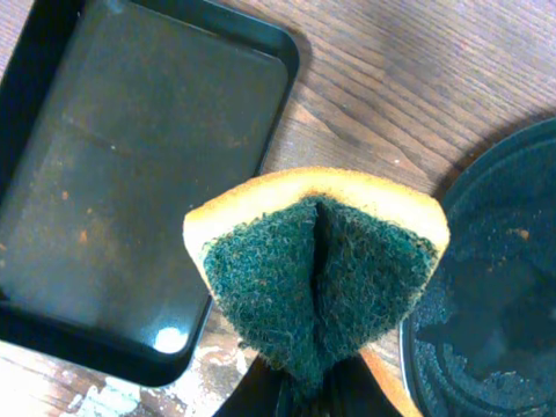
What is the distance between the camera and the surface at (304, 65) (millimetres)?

Its depth is about 312 millimetres.

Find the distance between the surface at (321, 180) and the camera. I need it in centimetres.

It's roughly 7 centimetres from the lens.

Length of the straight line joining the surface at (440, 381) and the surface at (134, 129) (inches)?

approx 13 inches

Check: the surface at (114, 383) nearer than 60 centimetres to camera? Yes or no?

yes

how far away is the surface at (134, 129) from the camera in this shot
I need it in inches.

Its depth is about 12 inches.

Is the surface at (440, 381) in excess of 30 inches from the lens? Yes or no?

no

